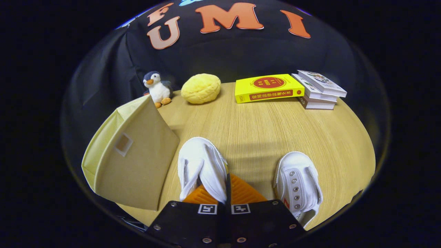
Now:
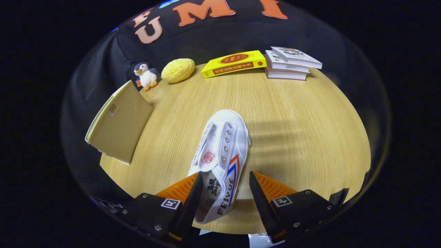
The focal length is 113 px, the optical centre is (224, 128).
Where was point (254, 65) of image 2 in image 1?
[293, 94]
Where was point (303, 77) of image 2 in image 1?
[331, 106]
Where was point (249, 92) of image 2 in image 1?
[297, 126]
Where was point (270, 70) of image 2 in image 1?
[307, 100]
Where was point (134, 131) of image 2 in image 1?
[157, 171]
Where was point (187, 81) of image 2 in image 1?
[214, 104]
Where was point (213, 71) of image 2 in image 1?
[250, 96]
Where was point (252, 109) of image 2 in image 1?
[305, 146]
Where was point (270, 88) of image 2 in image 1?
[312, 121]
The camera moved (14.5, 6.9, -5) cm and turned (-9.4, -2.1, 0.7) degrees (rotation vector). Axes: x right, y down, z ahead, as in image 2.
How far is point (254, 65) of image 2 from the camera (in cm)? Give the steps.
Same point in image 1: (293, 94)
Lens distortion: too large to triangulate
Depth by eye ≈ 34.6 cm
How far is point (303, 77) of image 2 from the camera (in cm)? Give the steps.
Same point in image 1: (331, 106)
Lens distortion: too large to triangulate
Depth by eye ≈ 30.0 cm
